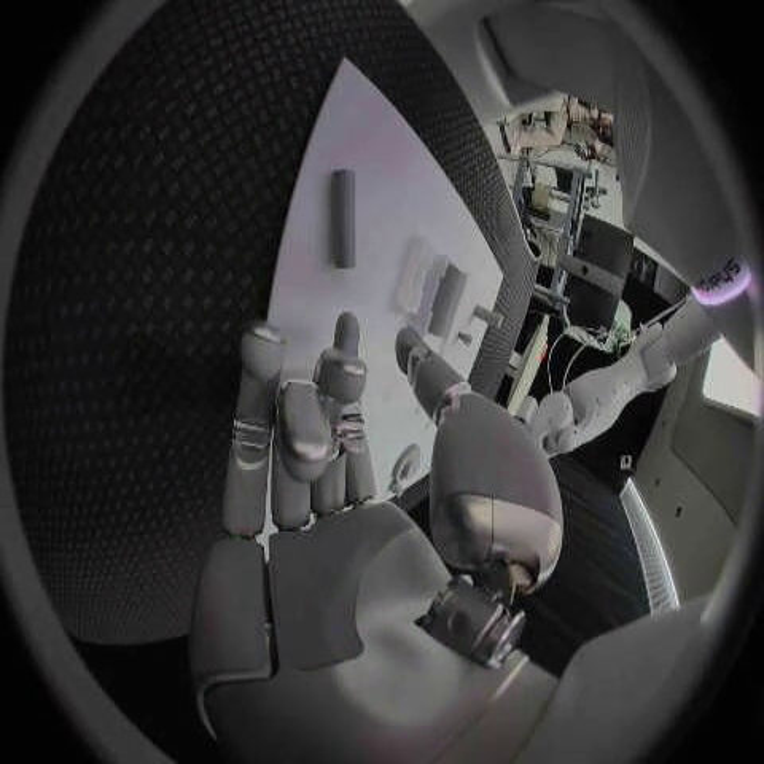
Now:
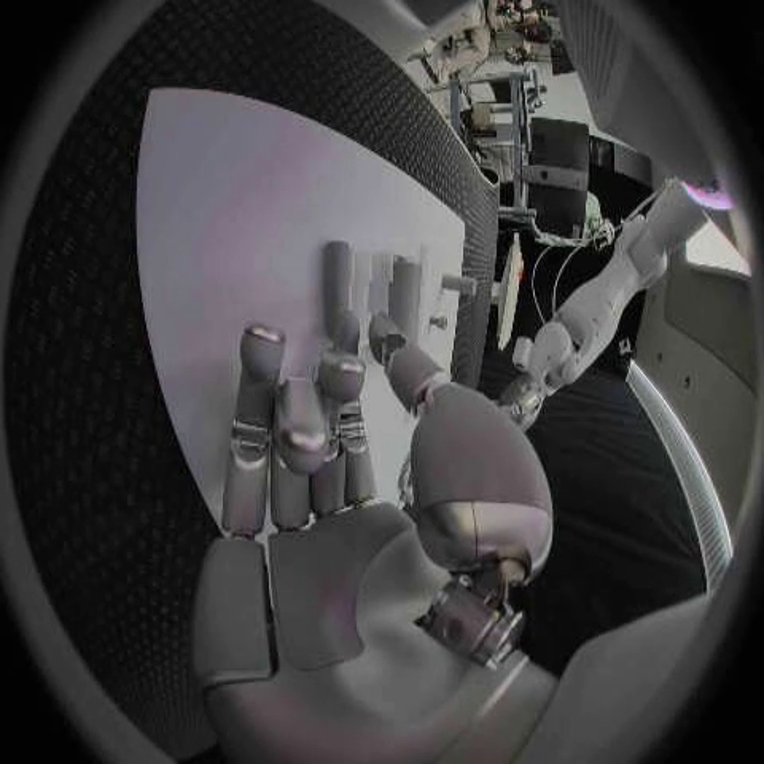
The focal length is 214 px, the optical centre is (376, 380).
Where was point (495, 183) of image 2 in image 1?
[537, 257]
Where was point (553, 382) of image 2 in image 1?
[549, 448]
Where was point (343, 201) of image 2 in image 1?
[421, 202]
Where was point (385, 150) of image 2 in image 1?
[455, 181]
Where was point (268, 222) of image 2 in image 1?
[375, 184]
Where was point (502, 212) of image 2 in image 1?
[538, 290]
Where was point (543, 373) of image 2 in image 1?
[542, 434]
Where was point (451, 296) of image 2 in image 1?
[479, 325]
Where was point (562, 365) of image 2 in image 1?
[560, 432]
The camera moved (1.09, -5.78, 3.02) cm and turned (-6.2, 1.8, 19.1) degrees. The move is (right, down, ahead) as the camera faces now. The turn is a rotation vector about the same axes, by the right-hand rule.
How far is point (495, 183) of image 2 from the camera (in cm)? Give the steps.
Same point in image 1: (537, 257)
Lens distortion: too large to triangulate
Depth ~ 40.3 cm
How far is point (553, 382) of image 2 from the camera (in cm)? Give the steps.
Same point in image 1: (549, 448)
Lens distortion: too large to triangulate
Depth ~ 36.1 cm
